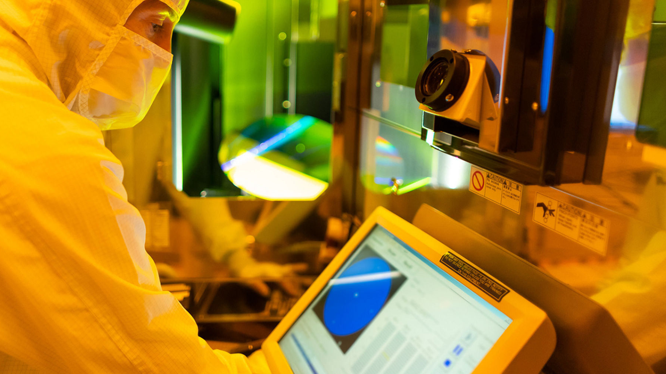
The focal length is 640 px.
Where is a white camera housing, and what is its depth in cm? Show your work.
Location: (462, 91)
Endpoints: (430, 57), (497, 131)
Size in the image = sqrt((497 - 430)^2 + (131 - 57)^2) = 100 px
Physical size ≈ 11.7 cm
Depth = focal length * physical size / size in the image = 640 * 11.7 / 100 = 74.9 cm
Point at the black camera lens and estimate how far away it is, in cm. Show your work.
Location: (442, 80)
Endpoints: (426, 106), (459, 52)
Size in the image = sqrt((459 - 426)^2 + (106 - 52)^2) = 63 px
Physical size ≈ 7.5 cm
Depth = focal length * physical size / size in the image = 640 * 7.5 / 63 = 76.2 cm
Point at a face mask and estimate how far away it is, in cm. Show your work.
Location: (124, 82)
Endpoints: (94, 121), (154, 43)
Size in the image = sqrt((154 - 94)^2 + (121 - 43)^2) = 98 px
Physical size ≈ 13.7 cm
Depth = focal length * physical size / size in the image = 640 * 13.7 / 98 = 89.5 cm
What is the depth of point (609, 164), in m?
0.698
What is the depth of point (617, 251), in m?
0.699
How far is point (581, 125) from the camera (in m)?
0.706
